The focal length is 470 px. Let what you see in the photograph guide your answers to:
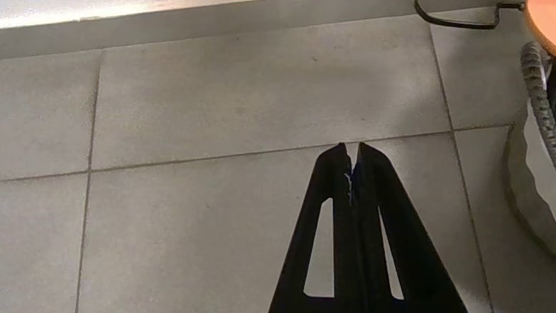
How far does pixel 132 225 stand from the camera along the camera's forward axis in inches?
28.56

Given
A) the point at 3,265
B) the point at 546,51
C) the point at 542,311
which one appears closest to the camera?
the point at 546,51

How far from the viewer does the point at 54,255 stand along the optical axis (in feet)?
2.373

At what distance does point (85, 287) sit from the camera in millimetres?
700

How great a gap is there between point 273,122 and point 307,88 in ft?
0.263

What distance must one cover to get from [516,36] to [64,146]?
0.765m

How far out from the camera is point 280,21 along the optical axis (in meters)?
0.805

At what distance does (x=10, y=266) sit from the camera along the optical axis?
726 millimetres

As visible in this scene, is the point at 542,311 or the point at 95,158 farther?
the point at 95,158

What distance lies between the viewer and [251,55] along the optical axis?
31.83 inches

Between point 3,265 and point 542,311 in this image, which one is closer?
point 542,311

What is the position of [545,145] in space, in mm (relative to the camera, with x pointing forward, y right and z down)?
(379, 226, -10)

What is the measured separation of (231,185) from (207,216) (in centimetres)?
5.9

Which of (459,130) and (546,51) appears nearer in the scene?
(546,51)

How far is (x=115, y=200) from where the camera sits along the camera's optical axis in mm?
743

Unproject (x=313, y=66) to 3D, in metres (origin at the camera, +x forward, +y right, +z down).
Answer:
(0.788, 0.062, -0.150)

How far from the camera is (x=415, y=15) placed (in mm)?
800

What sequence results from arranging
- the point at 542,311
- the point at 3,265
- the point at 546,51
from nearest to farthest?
1. the point at 546,51
2. the point at 542,311
3. the point at 3,265

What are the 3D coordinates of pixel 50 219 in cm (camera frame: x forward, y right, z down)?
(74.5, -34.8, 9.7)

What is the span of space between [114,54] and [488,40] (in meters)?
0.636

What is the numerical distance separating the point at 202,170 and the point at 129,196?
120 mm

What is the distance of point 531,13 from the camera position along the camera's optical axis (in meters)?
0.392

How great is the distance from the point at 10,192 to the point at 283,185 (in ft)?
1.427
